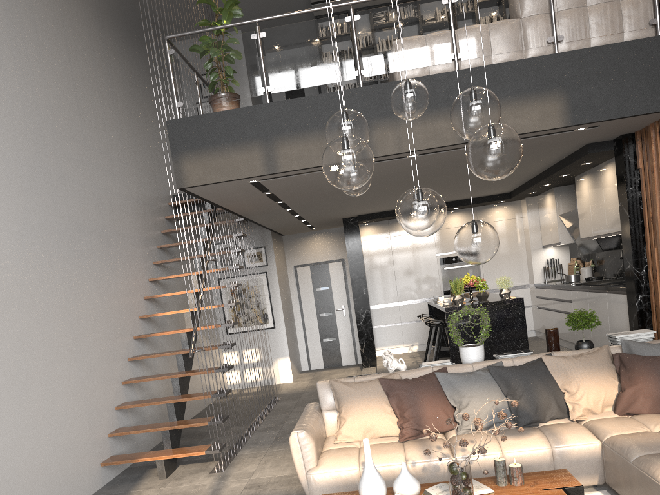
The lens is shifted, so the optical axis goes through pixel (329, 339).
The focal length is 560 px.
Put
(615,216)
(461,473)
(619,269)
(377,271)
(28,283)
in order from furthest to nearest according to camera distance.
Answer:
(377,271) > (619,269) > (615,216) > (28,283) > (461,473)

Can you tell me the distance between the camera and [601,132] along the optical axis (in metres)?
5.22

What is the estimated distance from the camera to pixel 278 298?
9753 mm

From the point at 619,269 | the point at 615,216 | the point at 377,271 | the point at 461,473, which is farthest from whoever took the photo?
the point at 377,271

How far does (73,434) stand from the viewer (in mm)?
5025

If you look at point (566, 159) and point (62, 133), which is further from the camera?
point (566, 159)

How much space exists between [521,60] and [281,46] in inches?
80.5

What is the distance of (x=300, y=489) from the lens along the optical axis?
4588 millimetres

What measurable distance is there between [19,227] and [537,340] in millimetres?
7490

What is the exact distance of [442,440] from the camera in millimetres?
4086

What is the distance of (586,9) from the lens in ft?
15.5

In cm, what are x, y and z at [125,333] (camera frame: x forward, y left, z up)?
(630, 229, 6)

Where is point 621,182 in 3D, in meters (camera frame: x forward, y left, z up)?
(5.61, -2.89, 1.56)

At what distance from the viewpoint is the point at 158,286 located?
7.43 m

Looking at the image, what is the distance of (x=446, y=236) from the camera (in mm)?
9542

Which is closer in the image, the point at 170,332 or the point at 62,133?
the point at 62,133

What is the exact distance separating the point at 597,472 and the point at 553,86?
3163 mm

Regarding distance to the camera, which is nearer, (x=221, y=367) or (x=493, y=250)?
(x=493, y=250)

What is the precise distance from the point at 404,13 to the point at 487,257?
300 cm

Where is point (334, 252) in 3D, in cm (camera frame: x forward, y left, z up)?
(1078, -8, 166)

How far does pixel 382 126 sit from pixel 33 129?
10.2 ft

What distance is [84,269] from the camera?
559 centimetres

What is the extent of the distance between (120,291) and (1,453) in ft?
8.60
